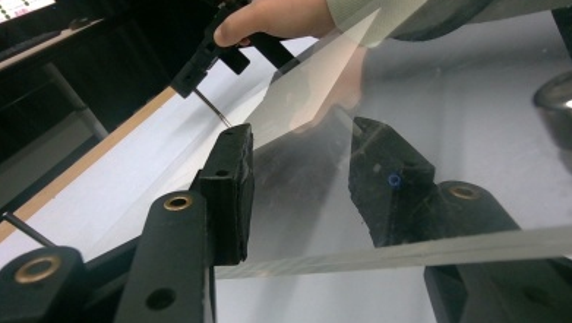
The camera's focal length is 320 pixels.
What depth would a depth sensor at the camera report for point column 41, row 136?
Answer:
Looks like 151.0 cm.
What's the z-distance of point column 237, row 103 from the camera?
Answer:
That's 42.5 cm.
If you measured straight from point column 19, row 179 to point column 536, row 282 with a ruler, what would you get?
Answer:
About 188.9 cm apart.
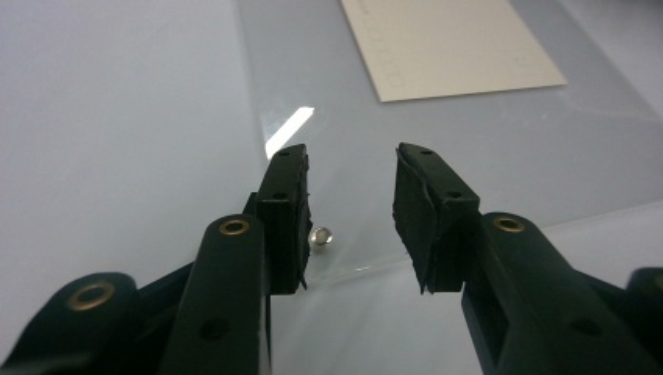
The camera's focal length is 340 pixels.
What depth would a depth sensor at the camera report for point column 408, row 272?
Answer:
Looks like 15.1 cm.
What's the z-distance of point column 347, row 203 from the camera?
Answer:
That's 16.3 cm.
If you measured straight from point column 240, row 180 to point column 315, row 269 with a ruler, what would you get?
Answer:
About 5.5 cm apart.
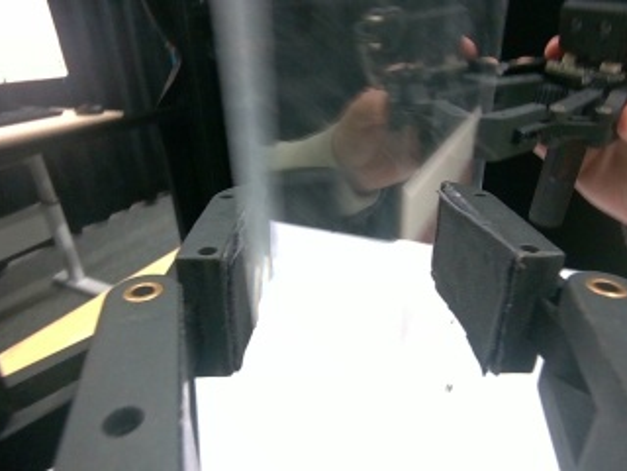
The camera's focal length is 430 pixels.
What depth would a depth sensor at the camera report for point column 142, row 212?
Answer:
Looks like 262.0 cm.
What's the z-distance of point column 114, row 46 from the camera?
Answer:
That's 209.5 cm.
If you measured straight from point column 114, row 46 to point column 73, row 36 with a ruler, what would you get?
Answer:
About 20.7 cm apart.
